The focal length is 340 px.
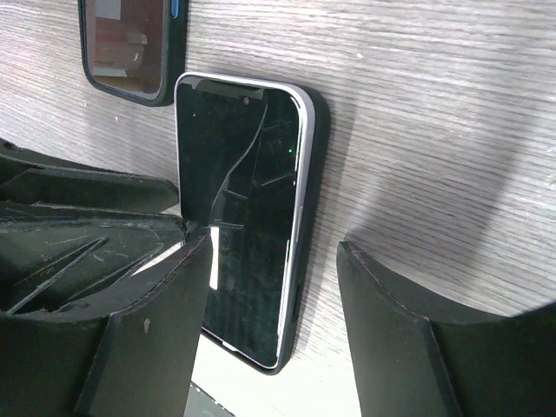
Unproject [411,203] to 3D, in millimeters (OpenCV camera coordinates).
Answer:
(51, -2, 130)

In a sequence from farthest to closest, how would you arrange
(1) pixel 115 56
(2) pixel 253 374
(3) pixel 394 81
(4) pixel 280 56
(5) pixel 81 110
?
(5) pixel 81 110 > (2) pixel 253 374 > (1) pixel 115 56 > (4) pixel 280 56 > (3) pixel 394 81

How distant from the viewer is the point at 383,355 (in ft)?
0.275

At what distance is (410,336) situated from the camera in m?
0.067

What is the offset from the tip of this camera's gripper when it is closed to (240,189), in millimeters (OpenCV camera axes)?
(-15, -26, 4)

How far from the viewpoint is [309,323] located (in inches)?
6.82

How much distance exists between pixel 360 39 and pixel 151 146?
0.135 metres

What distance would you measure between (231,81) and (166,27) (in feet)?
0.164

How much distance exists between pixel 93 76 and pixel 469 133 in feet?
0.653

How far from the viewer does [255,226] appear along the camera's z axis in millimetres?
155

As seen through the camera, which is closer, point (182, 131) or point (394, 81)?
point (394, 81)

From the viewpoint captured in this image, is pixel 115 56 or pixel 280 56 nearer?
pixel 280 56

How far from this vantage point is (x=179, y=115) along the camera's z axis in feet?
0.525

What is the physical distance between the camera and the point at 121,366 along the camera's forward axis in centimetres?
6.6

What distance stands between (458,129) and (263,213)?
3.22 inches

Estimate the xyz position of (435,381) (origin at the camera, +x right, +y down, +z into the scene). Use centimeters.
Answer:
(2.8, 3.1, 6.1)

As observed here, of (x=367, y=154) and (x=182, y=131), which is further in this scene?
(x=182, y=131)

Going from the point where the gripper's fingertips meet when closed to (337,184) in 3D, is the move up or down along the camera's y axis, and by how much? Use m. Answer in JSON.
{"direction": "up", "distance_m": 0.028}

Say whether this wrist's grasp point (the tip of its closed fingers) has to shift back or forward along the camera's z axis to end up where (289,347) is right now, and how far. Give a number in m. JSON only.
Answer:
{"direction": "forward", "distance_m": 0.030}

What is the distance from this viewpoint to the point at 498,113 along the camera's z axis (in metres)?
0.108

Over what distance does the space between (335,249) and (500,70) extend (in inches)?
3.54

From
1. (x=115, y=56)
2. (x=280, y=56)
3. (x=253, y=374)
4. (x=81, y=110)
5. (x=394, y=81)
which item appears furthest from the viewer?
(x=81, y=110)

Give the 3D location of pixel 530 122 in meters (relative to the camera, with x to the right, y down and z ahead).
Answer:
(0.078, -0.027, 0.104)

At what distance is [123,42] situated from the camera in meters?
0.176

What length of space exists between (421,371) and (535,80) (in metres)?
0.093

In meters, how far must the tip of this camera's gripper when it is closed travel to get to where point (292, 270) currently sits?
0.014

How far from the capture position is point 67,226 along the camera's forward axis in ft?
0.475
